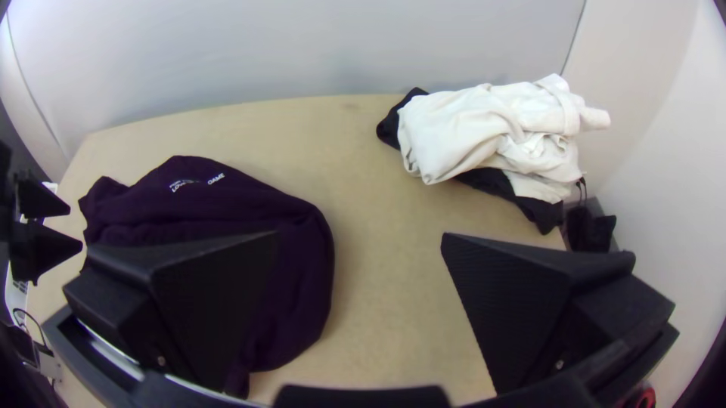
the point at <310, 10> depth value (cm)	41.6
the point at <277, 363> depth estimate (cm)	20.9
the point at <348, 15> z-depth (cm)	43.2
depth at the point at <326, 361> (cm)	22.0
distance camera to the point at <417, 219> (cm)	33.1
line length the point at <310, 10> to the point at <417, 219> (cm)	41.5
